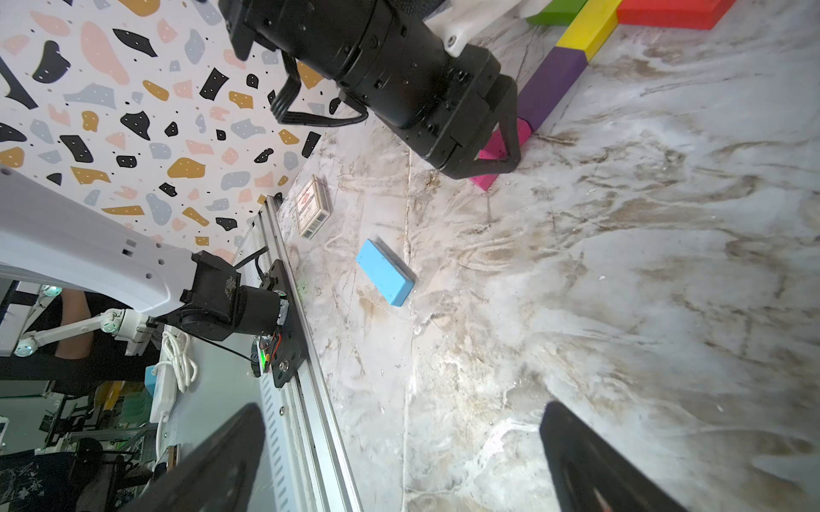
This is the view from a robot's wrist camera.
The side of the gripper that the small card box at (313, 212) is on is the left.
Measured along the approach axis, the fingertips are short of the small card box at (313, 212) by 0.356 metres.
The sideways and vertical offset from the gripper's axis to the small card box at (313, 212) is 0.142 metres left and 0.055 metres down.
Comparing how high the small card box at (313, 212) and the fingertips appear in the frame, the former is higher.
